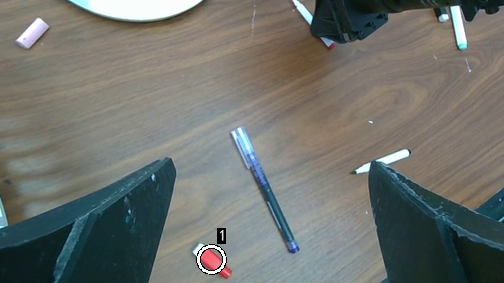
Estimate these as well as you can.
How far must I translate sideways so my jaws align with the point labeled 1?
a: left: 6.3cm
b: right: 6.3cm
a
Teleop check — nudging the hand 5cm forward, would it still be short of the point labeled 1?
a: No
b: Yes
a
